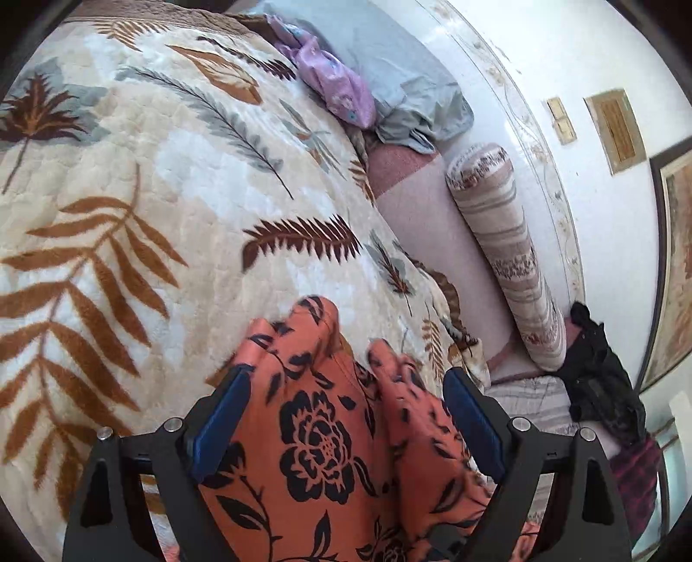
How far from the camera would you say the striped bolster at [506, 251] is? Spell it out.
Answer:
Fifty-two centimetres.
If I'm looking through this camera, how far away is the grey pillow at [411, 87]? Spell it out.
Answer:
Forty-six centimetres.
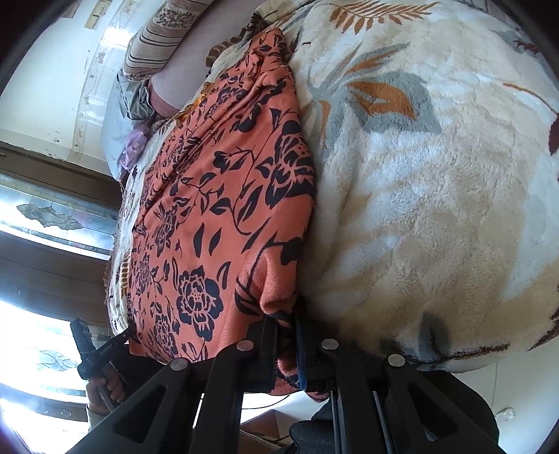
How far from the camera would you say the blanket at [437, 192] is? Spell it out.
Answer:
Seven centimetres.
If I'm looking through this camera, how far away is the surface at [182, 233]? Spell it out.
Answer:
Twenty-three centimetres.
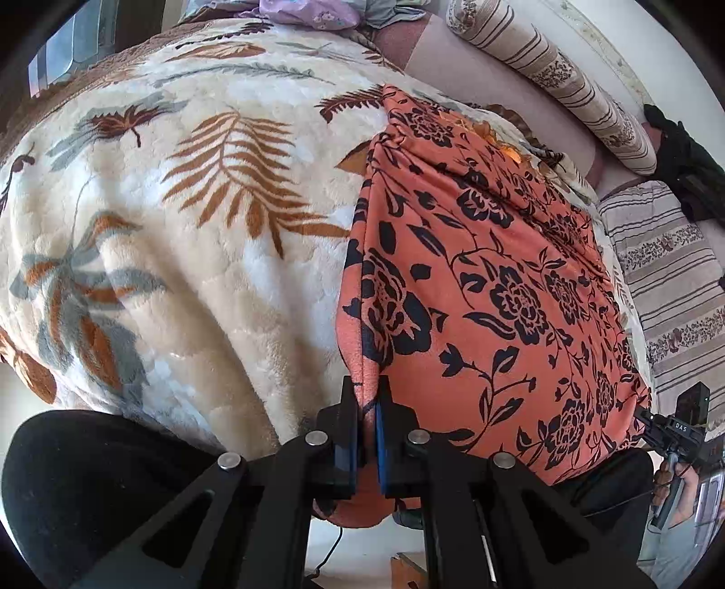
How far from the camera would you say the cream leaf-patterned fleece blanket at [190, 236] is? Spell it out.
Answer:
Twelve centimetres.
If I'm looking through this camera, how far away is the surface at [337, 134]? Spell it out.
Answer:
Twenty-three centimetres.
